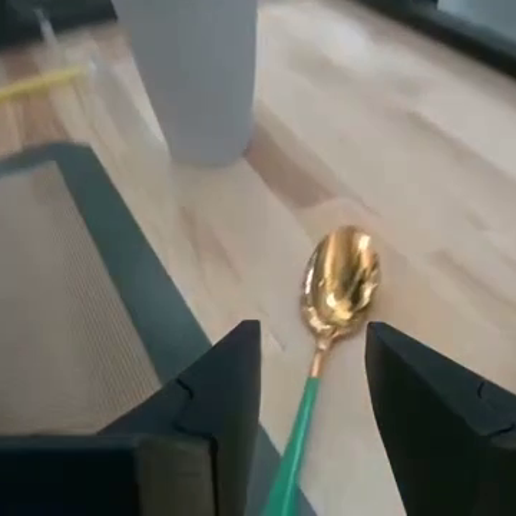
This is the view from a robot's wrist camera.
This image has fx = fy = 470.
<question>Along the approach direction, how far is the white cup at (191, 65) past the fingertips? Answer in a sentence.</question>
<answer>I'd say 16.4 cm.</answer>
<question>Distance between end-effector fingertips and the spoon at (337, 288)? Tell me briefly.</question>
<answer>Looks like 10.1 cm.</answer>
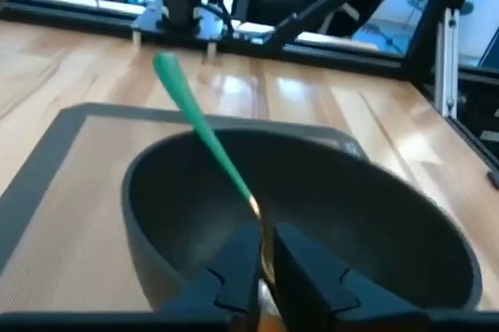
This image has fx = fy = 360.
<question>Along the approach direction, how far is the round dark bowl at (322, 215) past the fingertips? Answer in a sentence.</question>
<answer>I'd say 9.5 cm.</answer>
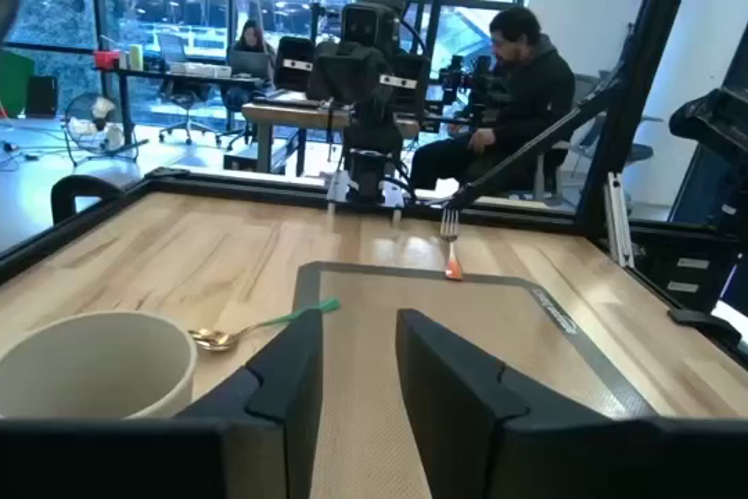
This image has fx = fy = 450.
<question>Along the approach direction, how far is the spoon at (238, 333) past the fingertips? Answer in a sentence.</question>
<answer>I'd say 26.3 cm.</answer>
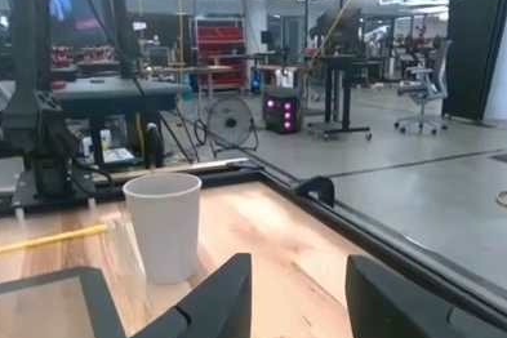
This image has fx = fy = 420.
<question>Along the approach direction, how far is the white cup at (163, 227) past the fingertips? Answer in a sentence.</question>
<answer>I'd say 29.2 cm.</answer>
